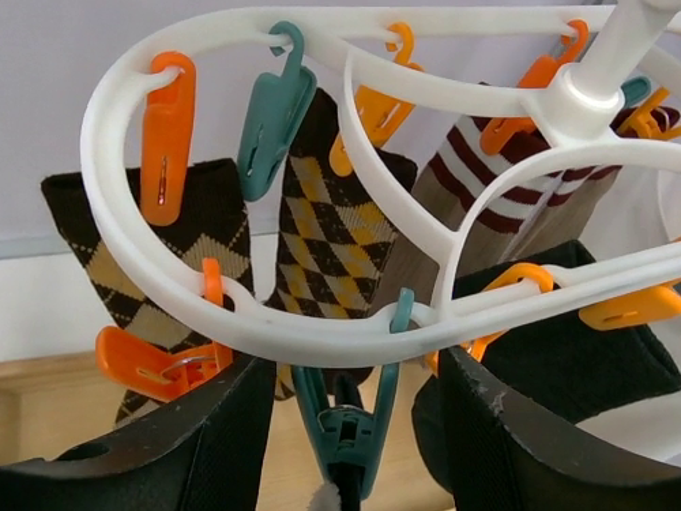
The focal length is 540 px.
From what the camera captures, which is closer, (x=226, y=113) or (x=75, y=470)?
(x=75, y=470)

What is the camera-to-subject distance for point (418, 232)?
138 millimetres

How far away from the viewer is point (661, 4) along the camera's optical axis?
0.456ft

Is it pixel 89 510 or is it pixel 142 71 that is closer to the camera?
pixel 89 510

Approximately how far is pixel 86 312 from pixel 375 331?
55.1cm

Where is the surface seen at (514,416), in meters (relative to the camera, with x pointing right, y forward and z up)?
(0.030, 0.090, -0.028)

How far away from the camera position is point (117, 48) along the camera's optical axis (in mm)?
466

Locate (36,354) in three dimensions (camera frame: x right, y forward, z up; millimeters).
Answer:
(-313, 557, -103)

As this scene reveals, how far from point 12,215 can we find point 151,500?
63.9 centimetres

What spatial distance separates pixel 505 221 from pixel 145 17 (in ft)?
1.154

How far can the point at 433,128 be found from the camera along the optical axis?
67.0 cm

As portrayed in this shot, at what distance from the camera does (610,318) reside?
0.688 ft

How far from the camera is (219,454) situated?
90mm

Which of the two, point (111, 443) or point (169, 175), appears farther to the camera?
point (169, 175)

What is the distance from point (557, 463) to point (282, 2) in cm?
48.0

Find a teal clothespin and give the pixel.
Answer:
(345, 431)

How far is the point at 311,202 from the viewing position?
11.08 inches

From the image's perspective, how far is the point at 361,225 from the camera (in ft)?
0.871
